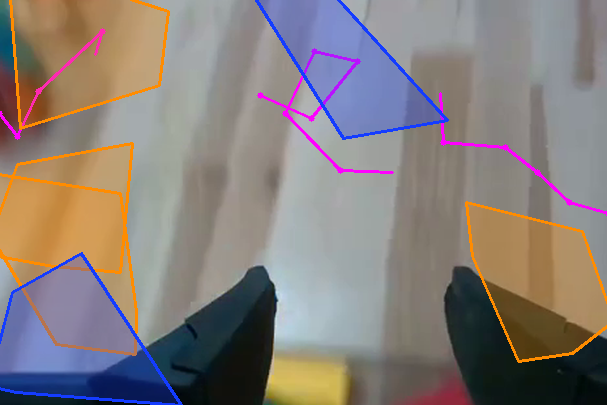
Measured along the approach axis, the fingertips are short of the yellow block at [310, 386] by 9.8 cm.
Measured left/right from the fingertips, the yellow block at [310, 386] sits 1.6 cm to the left.
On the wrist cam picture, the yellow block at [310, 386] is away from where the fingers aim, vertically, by 11.8 cm down.
